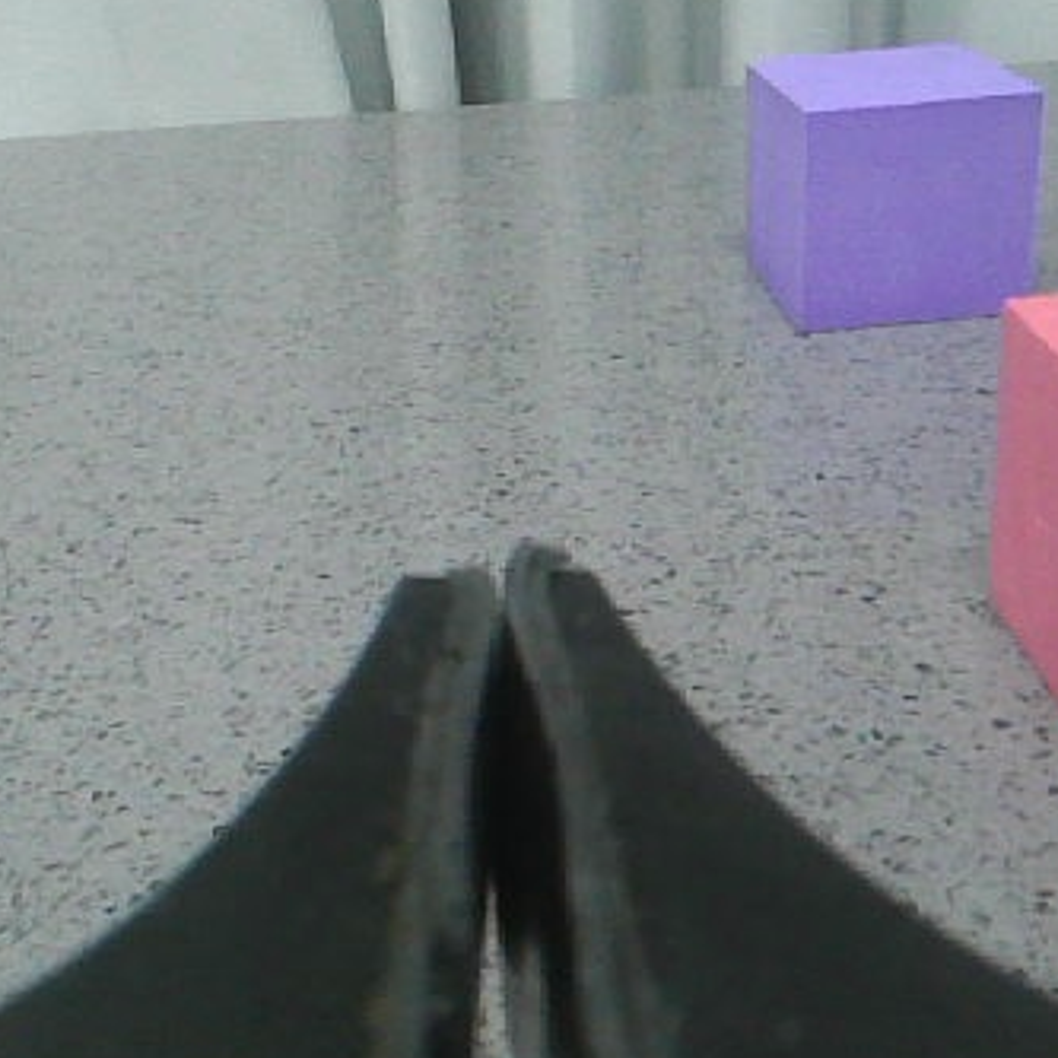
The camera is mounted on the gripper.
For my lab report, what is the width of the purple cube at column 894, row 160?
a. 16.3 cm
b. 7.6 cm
b
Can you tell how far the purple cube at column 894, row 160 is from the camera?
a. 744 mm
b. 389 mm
b
